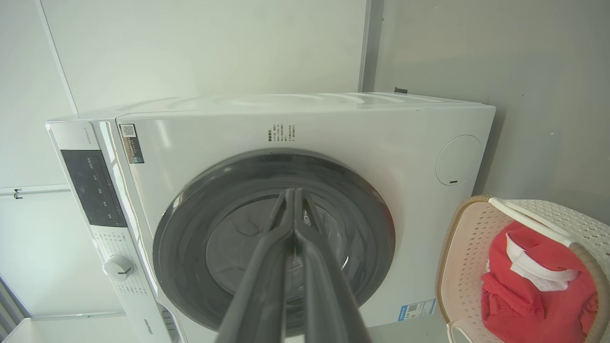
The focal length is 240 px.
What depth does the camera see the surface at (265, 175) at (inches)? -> roughly 15.4 in
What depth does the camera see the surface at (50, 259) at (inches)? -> roughly 40.1 in
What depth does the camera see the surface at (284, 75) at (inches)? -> roughly 34.4 in
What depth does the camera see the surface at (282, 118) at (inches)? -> roughly 15.0 in
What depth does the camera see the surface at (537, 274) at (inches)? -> roughly 12.0 in
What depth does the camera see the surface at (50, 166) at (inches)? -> roughly 33.8 in
